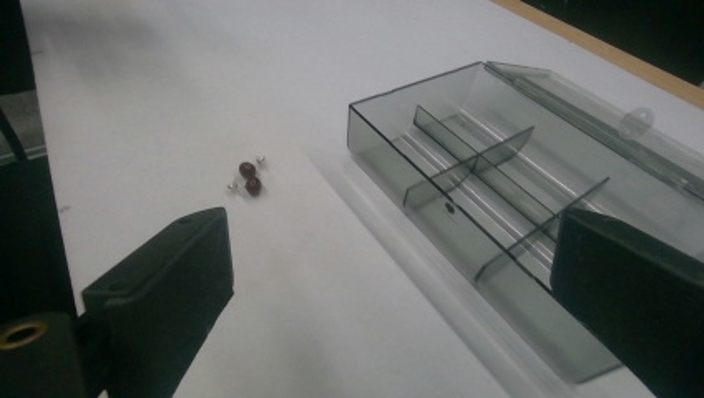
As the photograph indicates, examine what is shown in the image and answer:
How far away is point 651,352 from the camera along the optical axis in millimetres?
67

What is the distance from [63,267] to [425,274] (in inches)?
7.45

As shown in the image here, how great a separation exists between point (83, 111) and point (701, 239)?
401 mm

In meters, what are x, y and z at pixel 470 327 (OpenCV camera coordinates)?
(0.060, 0.065, 0.181)

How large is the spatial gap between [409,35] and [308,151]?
0.721 feet

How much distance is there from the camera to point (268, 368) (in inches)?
6.28

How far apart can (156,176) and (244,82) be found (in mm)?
120

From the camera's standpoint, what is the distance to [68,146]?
0.236 m

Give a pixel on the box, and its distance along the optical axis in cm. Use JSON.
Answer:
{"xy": [532, 191], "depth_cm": 24.2}

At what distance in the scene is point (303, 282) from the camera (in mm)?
189

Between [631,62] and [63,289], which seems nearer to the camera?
[63,289]

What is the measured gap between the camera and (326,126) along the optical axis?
0.903 feet

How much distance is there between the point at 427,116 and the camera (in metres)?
0.261

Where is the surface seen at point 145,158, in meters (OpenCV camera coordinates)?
(-0.136, -0.027, 0.237)

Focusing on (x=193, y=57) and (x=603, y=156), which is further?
(x=193, y=57)

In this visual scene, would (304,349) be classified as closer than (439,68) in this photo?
Yes

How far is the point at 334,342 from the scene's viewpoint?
0.170 meters

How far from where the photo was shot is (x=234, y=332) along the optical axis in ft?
0.553
